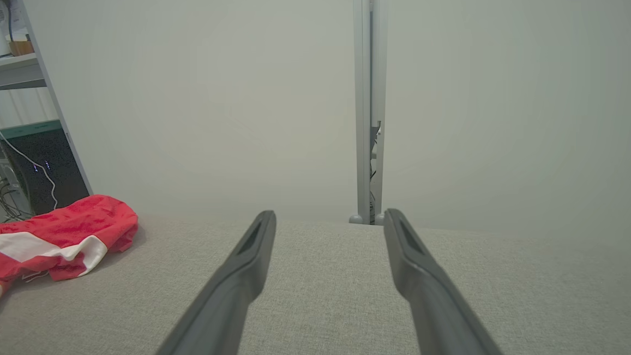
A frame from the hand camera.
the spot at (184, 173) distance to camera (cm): 85.7
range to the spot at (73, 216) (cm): 46.0
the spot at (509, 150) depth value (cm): 61.9
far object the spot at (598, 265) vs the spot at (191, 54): spot at (191, 54)
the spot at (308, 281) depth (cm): 32.6
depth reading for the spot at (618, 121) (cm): 53.3
